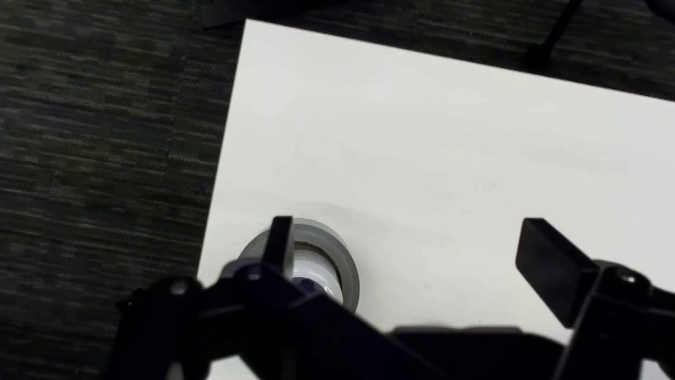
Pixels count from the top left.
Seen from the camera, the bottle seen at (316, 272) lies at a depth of 287 millimeters.
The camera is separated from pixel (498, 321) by 382 millimeters.
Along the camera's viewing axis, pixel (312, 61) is 378 millimeters out.
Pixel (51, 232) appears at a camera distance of 1117 millimeters.
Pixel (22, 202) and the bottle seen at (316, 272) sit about 1184 millimeters from each other.
